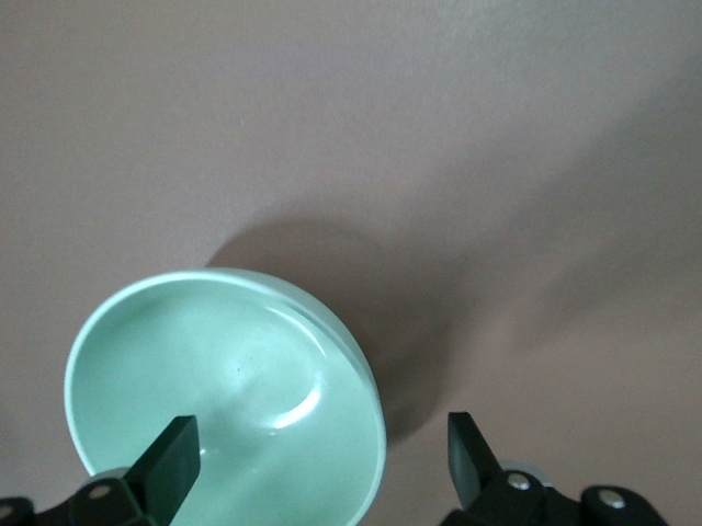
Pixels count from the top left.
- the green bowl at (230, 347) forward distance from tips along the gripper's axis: 2 inches
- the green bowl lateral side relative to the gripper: left
